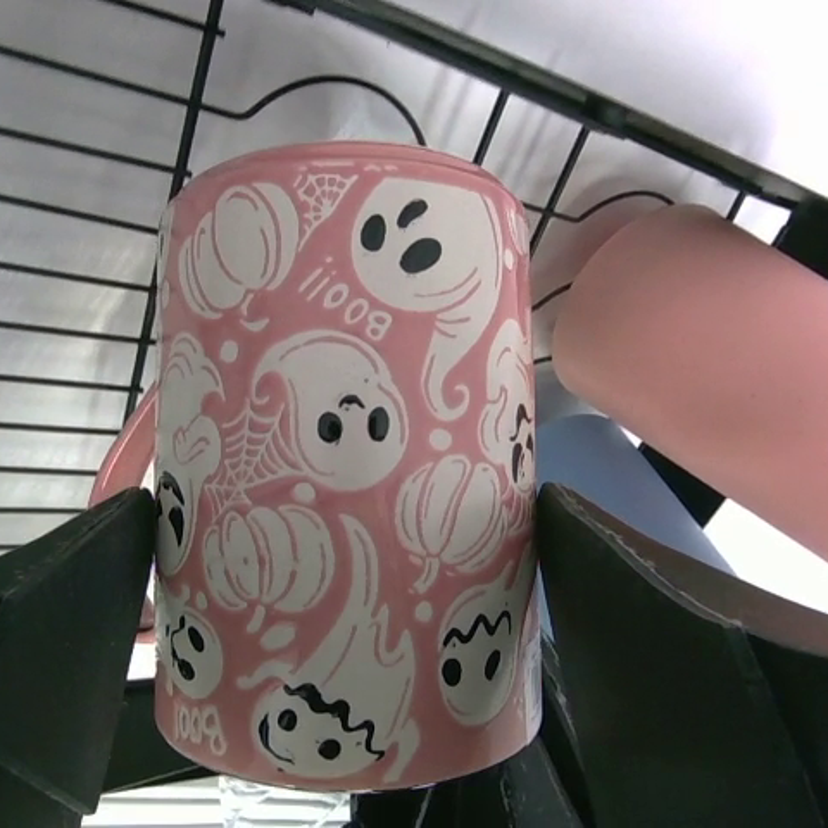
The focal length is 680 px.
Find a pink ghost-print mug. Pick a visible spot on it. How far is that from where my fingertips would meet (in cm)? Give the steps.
Where the fingertips would meet: at (342, 502), depth ≈ 14.9 cm
Pink ghost-print mug: at (335, 423), depth ≈ 10.5 cm
Ahead = object depth - fingertip depth = 10.5 - 14.9 = -4.4 cm
Right of the fingertips ≈ -0.1 cm
Down from the fingertips ≈ -1.8 cm
Distance = sqrt(ahead^2 + right^2 + down^2) = sqrt((-4.4)^2 + (-0.1)^2 + (-1.8)^2) = 4.8 cm
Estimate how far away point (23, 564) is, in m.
0.099
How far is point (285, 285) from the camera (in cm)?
10.7
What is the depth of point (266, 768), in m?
0.108
